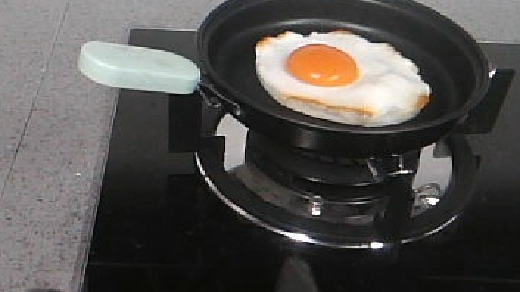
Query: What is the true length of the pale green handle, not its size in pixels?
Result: 0.060 metres
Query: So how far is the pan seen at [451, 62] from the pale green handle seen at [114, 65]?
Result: 0.210 metres
